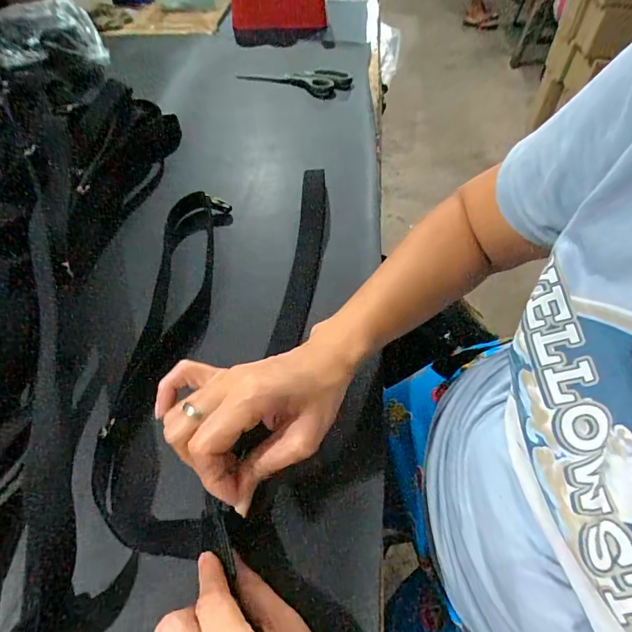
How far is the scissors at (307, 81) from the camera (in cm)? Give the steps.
Edge pixels: (236, 77), (353, 77)
True size across the view ≈ 20.2 cm
Size in the image = 353 − 236 = 117 px
Focal length ≈ 420 px
Depth = focal length × true size ÷ size in the image = 420 × 20.2 ÷ 117 = 72.5 cm
